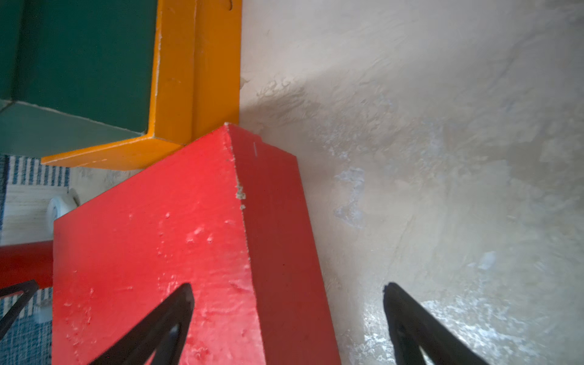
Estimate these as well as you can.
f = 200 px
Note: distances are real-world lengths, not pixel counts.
> Kindly provide the distance between the point at (417, 283) and the point at (140, 287). Roughly is fine.
254 mm
> I'd like the distance from the camera to the point at (130, 119). Roughly is fine.
180 mm
> distance from camera to the point at (246, 279)? Roughly is fine.
136 mm
> what depth is the point at (405, 69) at
Roughly is fine.
204 mm
> Quick one: the point at (298, 26) or the point at (168, 81), which is farther out from the camera?
the point at (298, 26)
